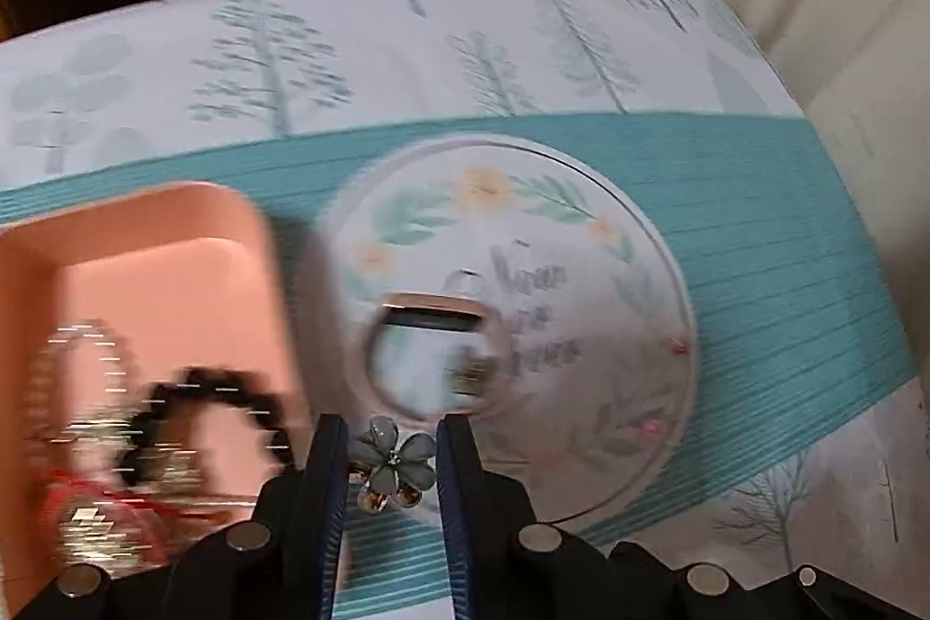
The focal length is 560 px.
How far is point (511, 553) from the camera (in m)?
0.076
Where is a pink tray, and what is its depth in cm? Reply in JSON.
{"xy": [173, 265], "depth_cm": 24.2}
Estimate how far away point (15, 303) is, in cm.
20.8
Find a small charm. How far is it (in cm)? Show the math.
Pixel: (397, 472)
Edge pixels: (391, 419), (391, 501)
Span in pixels = 501 − 419 = 82 px
Actual span ≈ 1.9 cm
Depth = focal length × actual span / span in pixels = 560 × 1.9 / 82 = 13.0 cm
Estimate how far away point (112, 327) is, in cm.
22.8
